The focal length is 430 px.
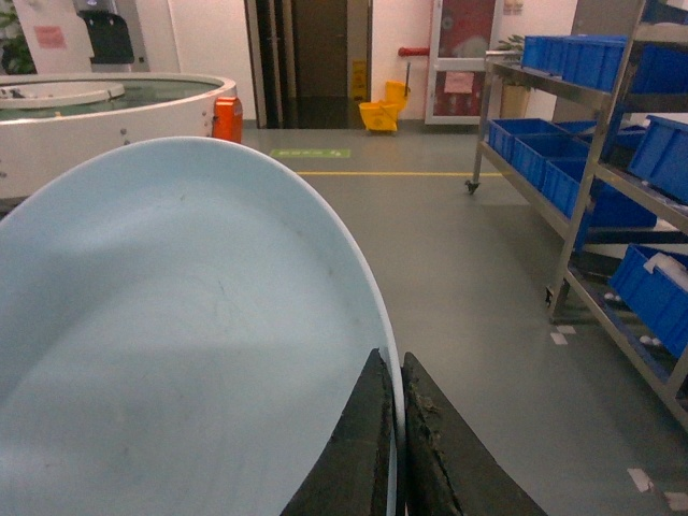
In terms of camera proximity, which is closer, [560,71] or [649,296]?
[649,296]

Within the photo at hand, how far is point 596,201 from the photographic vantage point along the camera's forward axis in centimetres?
168.1

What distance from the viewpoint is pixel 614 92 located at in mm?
1381

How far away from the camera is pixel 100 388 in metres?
0.133

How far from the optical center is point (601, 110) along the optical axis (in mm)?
1491

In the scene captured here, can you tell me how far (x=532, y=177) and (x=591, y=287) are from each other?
83.2 cm

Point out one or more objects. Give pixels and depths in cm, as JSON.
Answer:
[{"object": "blue tray", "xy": [161, 345], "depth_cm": 13.2}]

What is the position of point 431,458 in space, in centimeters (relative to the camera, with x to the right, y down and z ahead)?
(1.3, 3.1, 6.9)

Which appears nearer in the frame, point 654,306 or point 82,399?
point 82,399

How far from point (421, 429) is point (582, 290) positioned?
171.7 centimetres

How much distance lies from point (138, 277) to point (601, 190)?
73.34 inches

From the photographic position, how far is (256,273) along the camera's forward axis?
0.426 feet

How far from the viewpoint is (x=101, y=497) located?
0.119 metres

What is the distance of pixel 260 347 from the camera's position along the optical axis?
122 mm

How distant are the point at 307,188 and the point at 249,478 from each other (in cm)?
7.6

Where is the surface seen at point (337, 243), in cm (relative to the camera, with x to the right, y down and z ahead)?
(-0.3, -0.6, 10.7)

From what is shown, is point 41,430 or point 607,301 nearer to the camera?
point 41,430

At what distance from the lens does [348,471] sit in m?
0.065
